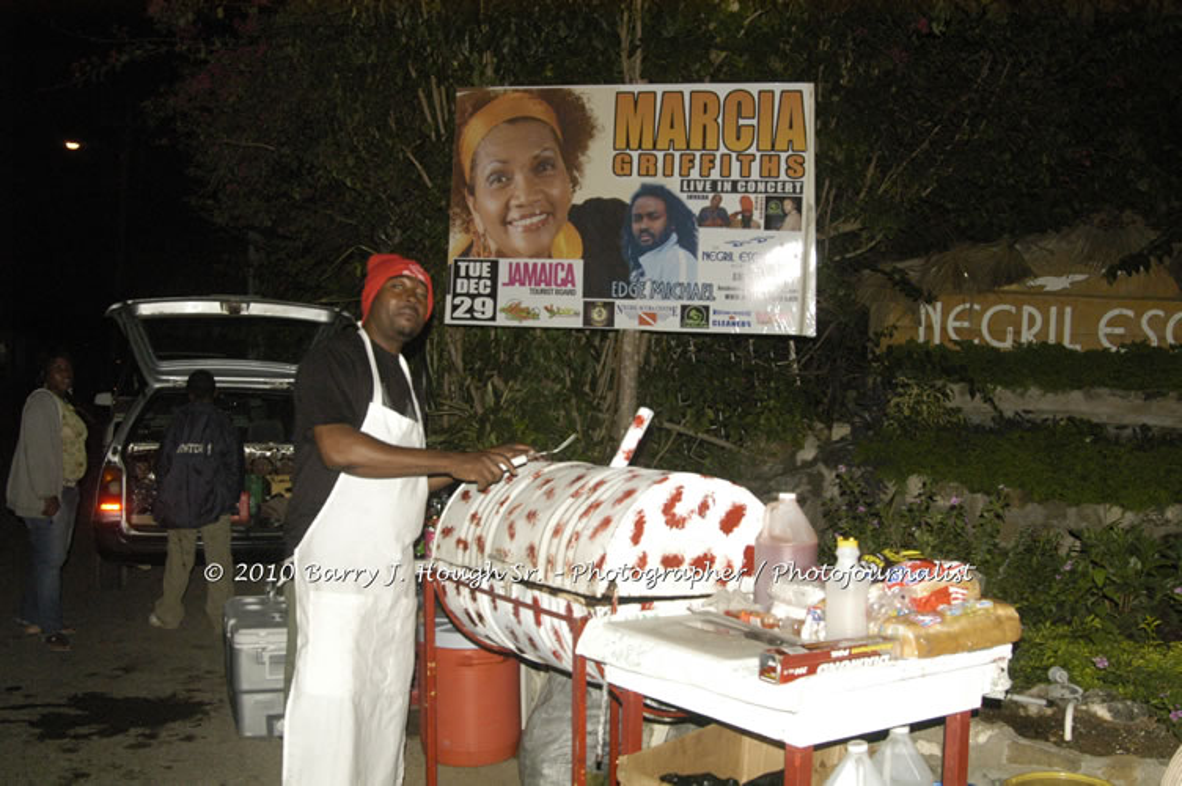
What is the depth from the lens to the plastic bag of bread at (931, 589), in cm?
327.1
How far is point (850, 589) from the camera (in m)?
3.088
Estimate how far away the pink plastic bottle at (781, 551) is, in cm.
349.2
